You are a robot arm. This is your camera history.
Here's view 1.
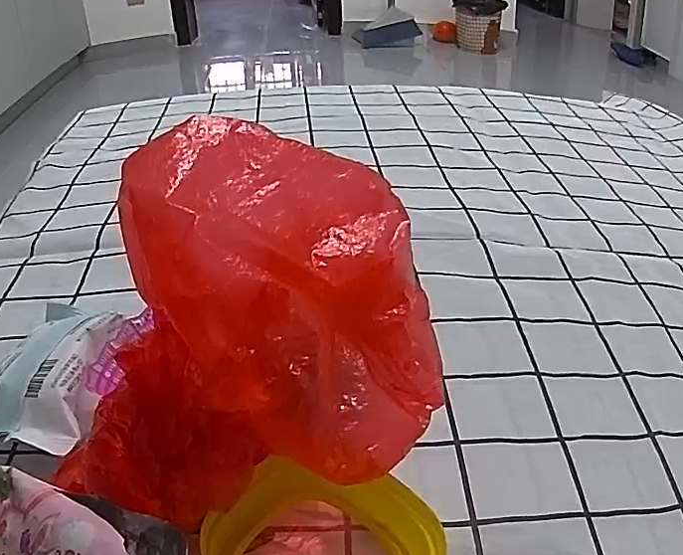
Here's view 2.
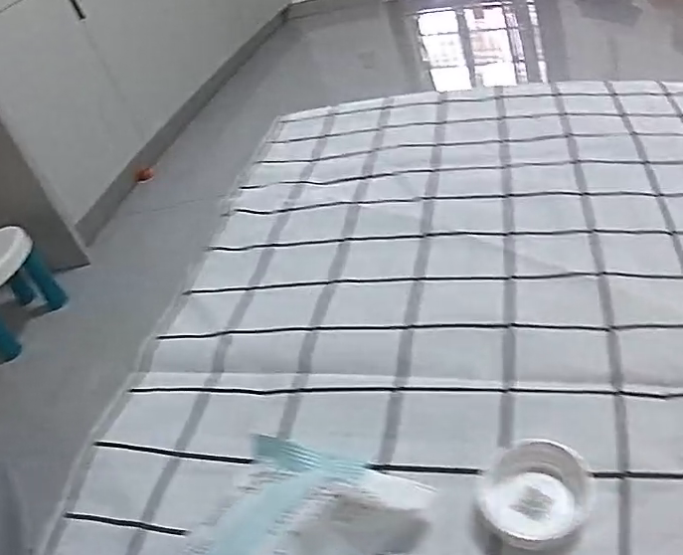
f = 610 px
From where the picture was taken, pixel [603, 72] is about one thousand six hundred sixty-six millimetres away.
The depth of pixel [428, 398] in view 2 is two hundred fifty-one millimetres.
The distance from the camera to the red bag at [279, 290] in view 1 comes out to one hundred forty-three millimetres.
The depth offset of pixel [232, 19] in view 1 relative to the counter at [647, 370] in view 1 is three thousand two hundred thirty-five millimetres.
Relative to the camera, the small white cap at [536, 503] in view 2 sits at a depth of one hundred ninety-eight millimetres.
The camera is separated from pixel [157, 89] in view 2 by one thousand seven hundred eighty-eight millimetres.
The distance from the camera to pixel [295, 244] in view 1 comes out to one hundred fifty-six millimetres.
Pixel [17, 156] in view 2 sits one thousand two hundred forty-one millimetres from the camera.
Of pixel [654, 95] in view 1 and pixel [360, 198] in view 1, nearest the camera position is pixel [360, 198] in view 1.
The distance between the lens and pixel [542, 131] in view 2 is four hundred seventeen millimetres.
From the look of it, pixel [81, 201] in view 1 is four hundred twenty-two millimetres from the camera.
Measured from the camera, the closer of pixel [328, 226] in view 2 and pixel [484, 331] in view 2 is pixel [484, 331] in view 2.
